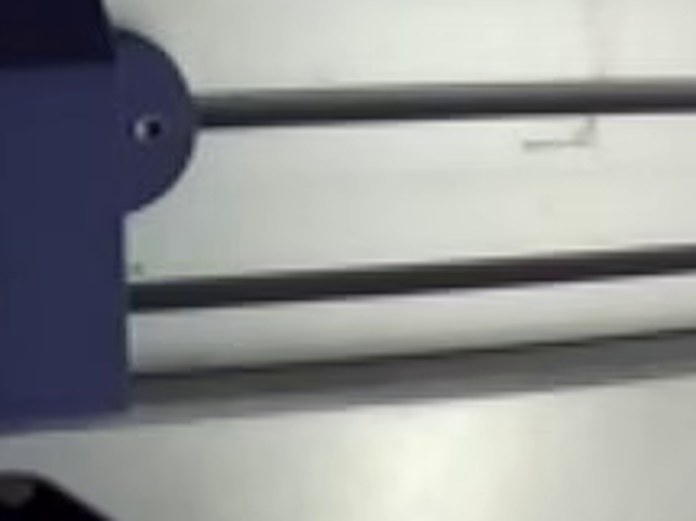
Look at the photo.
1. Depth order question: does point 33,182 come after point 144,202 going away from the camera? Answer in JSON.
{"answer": false}
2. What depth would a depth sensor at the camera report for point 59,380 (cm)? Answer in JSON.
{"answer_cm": 23.9}
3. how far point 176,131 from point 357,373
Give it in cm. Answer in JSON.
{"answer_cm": 9.1}
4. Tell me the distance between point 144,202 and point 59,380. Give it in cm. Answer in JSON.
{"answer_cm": 6.5}
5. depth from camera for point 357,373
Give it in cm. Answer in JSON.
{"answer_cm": 34.1}
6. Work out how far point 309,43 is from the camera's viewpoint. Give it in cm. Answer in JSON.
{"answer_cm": 29.5}
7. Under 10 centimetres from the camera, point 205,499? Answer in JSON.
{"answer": false}
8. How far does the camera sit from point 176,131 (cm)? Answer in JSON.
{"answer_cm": 28.8}
